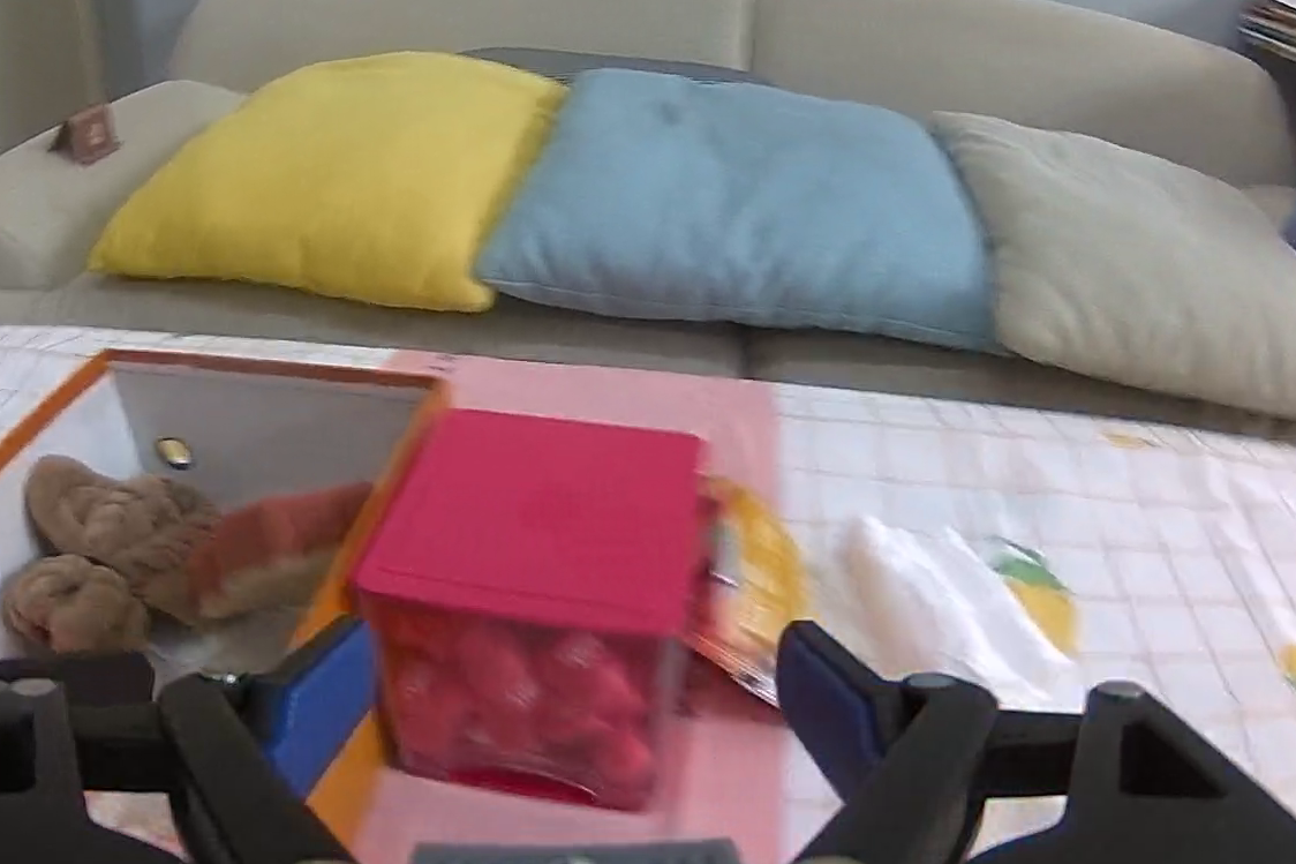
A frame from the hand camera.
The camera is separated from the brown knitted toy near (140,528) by 401mm.
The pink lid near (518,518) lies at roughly 323mm from the camera.
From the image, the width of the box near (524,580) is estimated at 116mm.
